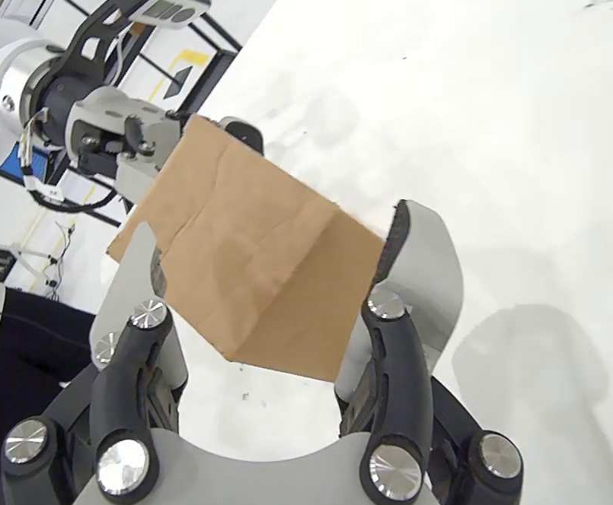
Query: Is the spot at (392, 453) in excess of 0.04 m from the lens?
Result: Yes.
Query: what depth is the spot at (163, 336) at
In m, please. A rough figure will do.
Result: The camera is separated from the spot at (163, 336) by 0.08 m.
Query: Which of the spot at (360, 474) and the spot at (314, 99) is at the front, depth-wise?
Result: Between the spot at (360, 474) and the spot at (314, 99), the one closer to the camera is the spot at (360, 474).
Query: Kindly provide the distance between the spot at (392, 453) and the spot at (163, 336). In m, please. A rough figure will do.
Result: The segment joining the spot at (392, 453) and the spot at (163, 336) has a length of 0.05 m.
